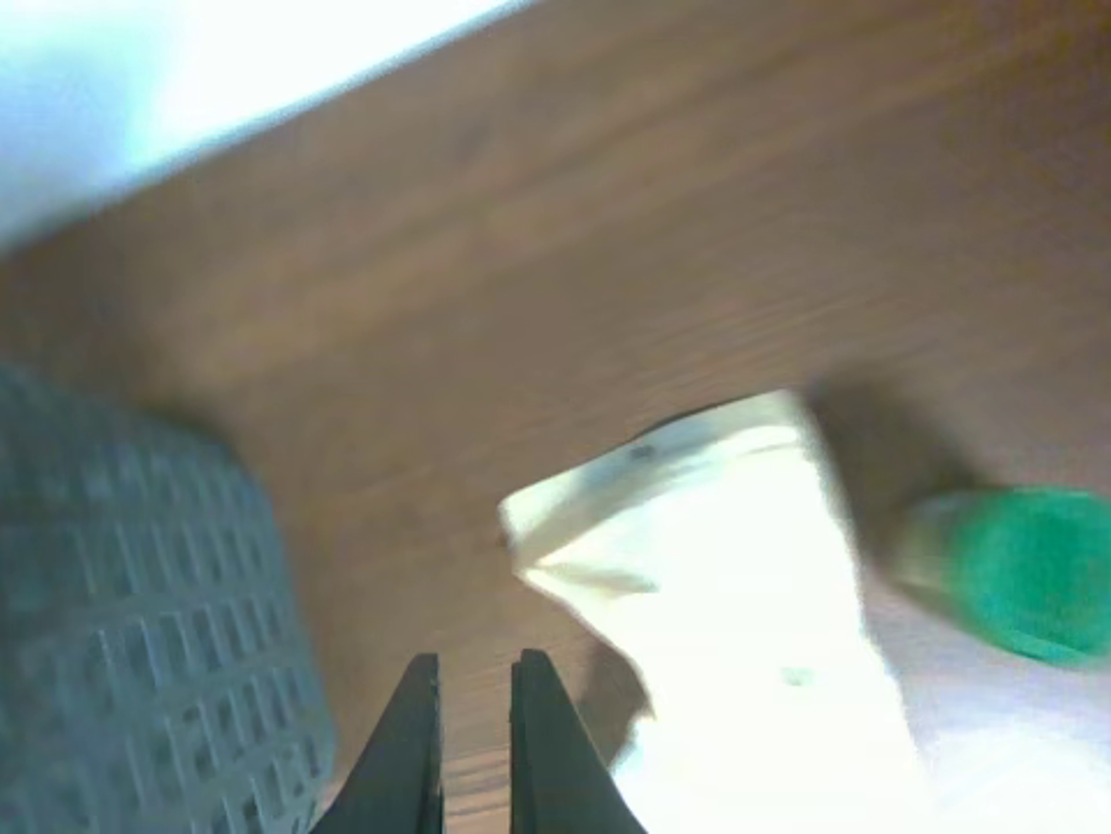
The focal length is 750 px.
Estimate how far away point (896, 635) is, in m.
0.357
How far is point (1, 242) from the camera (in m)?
0.498
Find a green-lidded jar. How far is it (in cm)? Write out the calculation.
Position in the image: (1038, 559)
Endpoints: (1009, 650), (1062, 489)
Apparent size = √((1062 − 1009)² + (650 − 489)²) = 169 px
True size ≈ 6.2 cm
Depth = focal length × true size / apparent size = 750 × 6.2 / 169 = 27.5 cm
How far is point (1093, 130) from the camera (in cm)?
36.3
